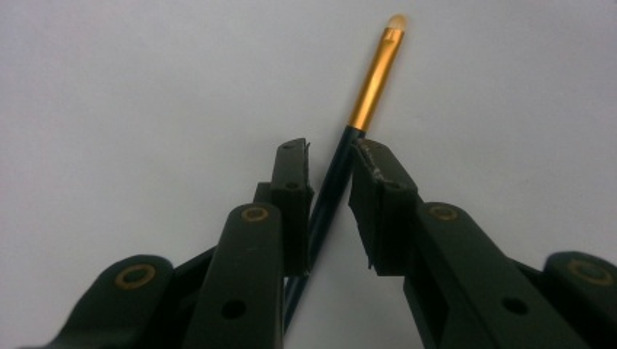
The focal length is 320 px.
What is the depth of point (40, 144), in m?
0.133
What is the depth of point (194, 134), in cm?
12.4
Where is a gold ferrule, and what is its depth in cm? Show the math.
Pixel: (376, 77)
Edge pixels: (356, 128), (394, 29)
Apparent size = √((394 − 356)² + (128 − 29)²) = 106 px
Physical size ≈ 3.6 cm
Distance from the camera = focal length × physical size / apparent size = 320 × 3.6 / 106 = 10.9 cm
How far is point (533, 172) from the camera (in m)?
0.109
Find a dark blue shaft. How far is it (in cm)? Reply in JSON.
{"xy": [339, 170], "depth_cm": 11.2}
